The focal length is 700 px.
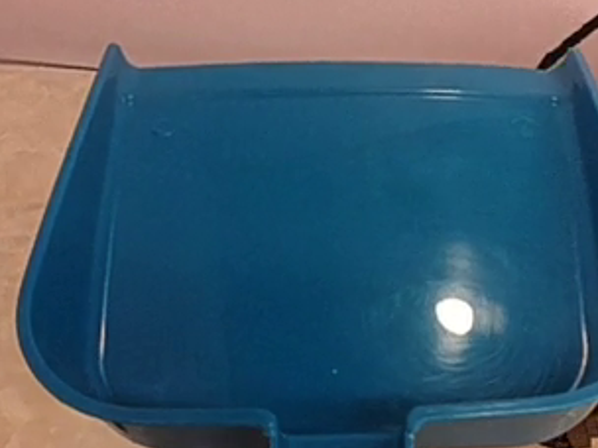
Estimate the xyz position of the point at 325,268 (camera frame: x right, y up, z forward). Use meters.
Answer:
(0.005, -0.009, 0.137)

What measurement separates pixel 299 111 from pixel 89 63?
54.2 cm

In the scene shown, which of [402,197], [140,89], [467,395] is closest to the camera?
[467,395]

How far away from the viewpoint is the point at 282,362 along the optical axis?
0.419 feet

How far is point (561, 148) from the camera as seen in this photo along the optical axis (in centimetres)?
15.1

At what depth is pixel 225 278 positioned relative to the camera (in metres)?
0.137

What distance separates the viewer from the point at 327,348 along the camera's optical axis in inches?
5.04

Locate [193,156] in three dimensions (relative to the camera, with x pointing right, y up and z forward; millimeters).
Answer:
(-24, 15, 155)

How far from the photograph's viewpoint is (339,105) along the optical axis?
0.162 metres

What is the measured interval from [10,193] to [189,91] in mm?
344

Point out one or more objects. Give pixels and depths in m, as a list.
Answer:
- blue dustpan [331,254]: 0.139 m

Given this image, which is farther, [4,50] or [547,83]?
[4,50]

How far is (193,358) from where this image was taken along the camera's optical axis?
12.9 cm

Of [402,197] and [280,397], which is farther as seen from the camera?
[402,197]

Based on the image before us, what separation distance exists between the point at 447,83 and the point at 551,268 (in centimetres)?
5.4

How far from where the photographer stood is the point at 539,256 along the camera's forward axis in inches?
5.34

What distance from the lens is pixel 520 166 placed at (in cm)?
14.8
